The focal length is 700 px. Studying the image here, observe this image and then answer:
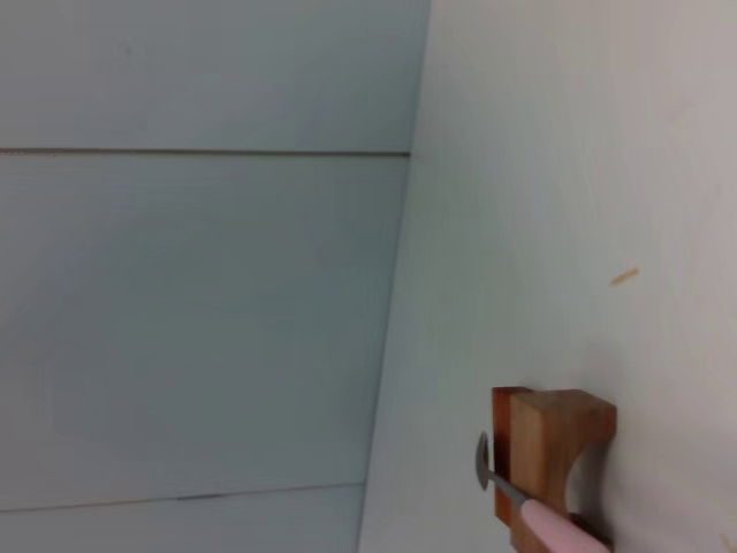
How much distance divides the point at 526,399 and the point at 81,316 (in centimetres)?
47.0

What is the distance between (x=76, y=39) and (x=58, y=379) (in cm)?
31.6

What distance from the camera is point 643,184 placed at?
9.42 inches

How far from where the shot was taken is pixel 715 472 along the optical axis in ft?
0.67

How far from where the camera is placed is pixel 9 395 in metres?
0.65

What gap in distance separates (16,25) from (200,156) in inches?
5.95

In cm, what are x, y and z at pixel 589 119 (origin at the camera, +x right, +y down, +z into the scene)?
(8.4, -6.3, 27.7)

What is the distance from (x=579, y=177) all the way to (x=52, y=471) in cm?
64.0

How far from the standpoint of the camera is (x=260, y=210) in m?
0.59

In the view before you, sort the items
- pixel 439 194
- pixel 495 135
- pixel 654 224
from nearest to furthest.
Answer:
pixel 654 224, pixel 495 135, pixel 439 194

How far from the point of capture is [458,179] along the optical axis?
449 mm

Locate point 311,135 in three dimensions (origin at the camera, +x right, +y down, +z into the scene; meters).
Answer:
(-0.052, -0.115, 0.561)

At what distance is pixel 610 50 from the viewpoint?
10.24 inches

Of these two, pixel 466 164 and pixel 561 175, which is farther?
pixel 466 164

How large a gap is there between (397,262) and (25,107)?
32.0 cm

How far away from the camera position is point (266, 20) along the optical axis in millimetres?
510

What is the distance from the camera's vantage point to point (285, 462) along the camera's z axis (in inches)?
29.95

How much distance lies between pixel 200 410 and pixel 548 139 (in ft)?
1.64

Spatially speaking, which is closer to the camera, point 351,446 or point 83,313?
point 83,313

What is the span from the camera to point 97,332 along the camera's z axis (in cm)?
63.0

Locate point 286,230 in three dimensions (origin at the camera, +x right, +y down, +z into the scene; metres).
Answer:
(-0.078, -0.041, 0.604)

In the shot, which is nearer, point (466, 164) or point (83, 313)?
point (466, 164)

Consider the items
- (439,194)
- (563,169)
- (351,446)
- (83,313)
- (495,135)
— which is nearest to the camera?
(563,169)
